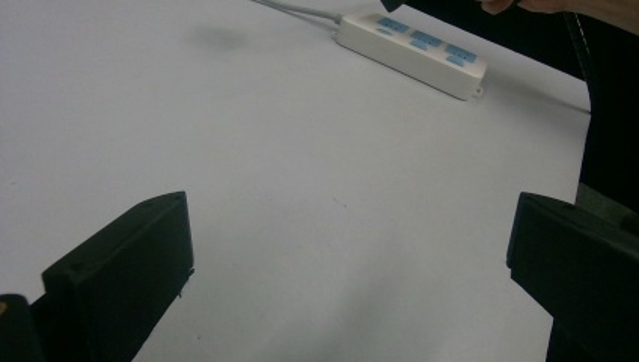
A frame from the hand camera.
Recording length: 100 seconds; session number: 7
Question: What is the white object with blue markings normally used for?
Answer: Supplying power to plugged-in devices.

Question: Which object lies further away from the lens, the surface at (32, 44) or the surface at (223, 20)?
Answer: surface at (223, 20)

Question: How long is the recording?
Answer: 100 seconds

Question: How far away from the viewer does the surface at (121, 24) sit? Answer in inches.
Answer: 12.1

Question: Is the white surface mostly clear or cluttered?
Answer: The white surface is mostly clear.

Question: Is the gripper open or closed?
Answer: It is open.

